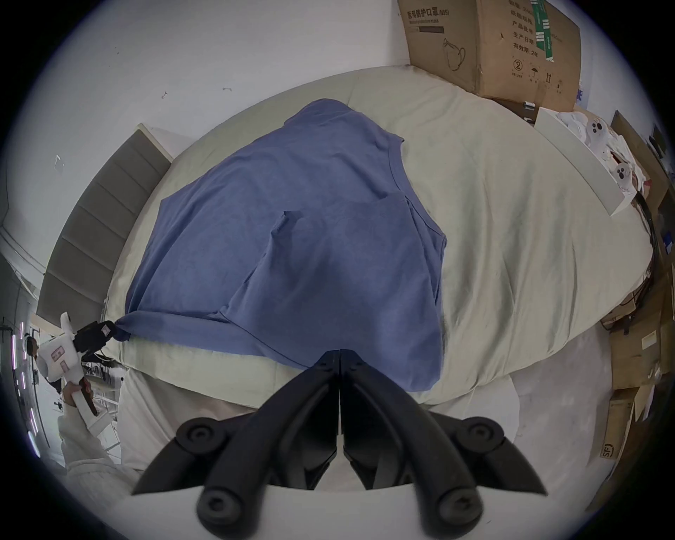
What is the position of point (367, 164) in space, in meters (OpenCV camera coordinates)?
(0.043, -0.152, 0.260)

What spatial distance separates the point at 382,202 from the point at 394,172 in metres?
0.061

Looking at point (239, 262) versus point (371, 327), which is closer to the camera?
point (371, 327)

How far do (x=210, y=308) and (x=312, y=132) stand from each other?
0.376 metres

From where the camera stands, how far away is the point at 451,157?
237 mm

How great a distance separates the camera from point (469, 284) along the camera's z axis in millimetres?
167

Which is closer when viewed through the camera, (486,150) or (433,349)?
(433,349)

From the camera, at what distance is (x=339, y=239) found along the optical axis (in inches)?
8.78

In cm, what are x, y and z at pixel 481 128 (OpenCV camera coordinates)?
(28.0, -27.7, 25.5)

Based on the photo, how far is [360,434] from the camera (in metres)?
0.071

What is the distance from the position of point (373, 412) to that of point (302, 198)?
0.260 m

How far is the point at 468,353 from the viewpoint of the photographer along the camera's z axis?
0.144m

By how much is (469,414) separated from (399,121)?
45.9 cm

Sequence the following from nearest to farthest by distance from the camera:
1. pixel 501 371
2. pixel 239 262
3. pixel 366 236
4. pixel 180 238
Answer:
pixel 501 371 → pixel 366 236 → pixel 239 262 → pixel 180 238

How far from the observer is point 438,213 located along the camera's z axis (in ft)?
0.677

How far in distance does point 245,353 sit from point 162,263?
316 mm

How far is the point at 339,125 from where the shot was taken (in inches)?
13.26

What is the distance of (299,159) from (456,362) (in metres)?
0.358

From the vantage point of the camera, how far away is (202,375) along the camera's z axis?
0.205 m

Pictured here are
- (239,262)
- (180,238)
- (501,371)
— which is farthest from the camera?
(180,238)

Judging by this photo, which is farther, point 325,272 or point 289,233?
point 289,233

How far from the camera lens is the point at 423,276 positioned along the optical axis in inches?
6.95

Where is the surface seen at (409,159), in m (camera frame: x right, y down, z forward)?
(0.106, -0.164, 0.254)
